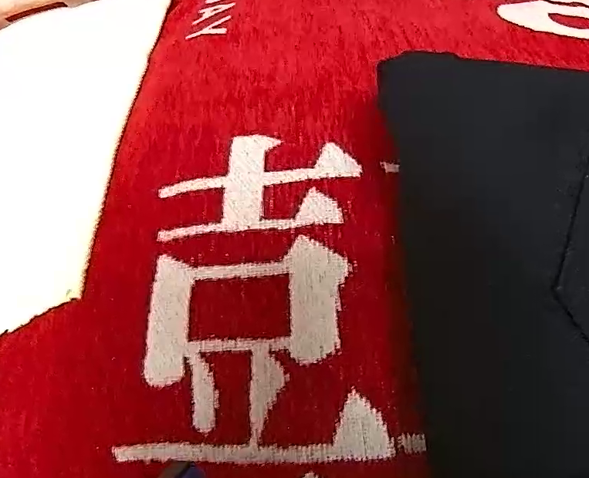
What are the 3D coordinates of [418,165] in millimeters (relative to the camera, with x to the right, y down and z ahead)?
(42, -26, 162)

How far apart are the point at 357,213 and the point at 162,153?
112 mm

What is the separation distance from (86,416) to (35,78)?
28.9 cm

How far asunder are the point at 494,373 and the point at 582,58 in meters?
0.241

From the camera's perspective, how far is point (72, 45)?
353 millimetres

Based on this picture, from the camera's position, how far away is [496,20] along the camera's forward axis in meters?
0.284

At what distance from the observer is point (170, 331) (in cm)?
18.0

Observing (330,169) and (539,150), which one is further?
(330,169)

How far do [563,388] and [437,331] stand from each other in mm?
40

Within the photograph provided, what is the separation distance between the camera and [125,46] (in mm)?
335

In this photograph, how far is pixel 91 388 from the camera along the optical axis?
0.177 metres

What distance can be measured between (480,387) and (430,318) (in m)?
0.026

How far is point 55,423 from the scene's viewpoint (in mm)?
175

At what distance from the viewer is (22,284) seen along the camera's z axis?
0.219 metres

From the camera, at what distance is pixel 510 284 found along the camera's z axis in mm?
129

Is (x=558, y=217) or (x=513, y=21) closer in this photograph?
(x=558, y=217)

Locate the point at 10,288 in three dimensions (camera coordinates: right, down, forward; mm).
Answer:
(-153, 18, 221)

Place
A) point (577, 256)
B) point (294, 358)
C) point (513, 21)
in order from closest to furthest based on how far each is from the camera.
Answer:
point (577, 256), point (294, 358), point (513, 21)

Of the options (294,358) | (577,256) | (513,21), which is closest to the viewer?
(577,256)

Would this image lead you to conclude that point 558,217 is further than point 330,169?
No

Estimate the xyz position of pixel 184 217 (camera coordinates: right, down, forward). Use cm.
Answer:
(-4.9, -1.0, 20.8)

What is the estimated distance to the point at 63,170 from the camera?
0.257 meters

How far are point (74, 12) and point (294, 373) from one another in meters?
0.425
